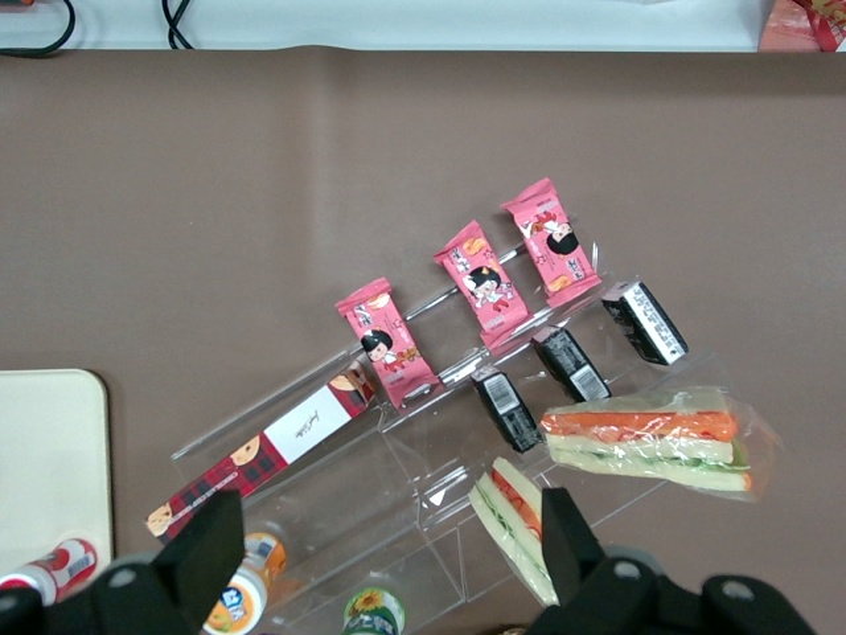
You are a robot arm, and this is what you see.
length the sandwich seen at [674, 435] please
I need it in millimeters. Leave out the unit. 141
Is the breadth of the sandwich seen at [674, 435] smaller than 30 mm? Write 1 for yes and 0 for no. 0
what is distance of the sandwich seen at [674, 435] to the camera
I need it in millimeters. Leave out the unit. 347
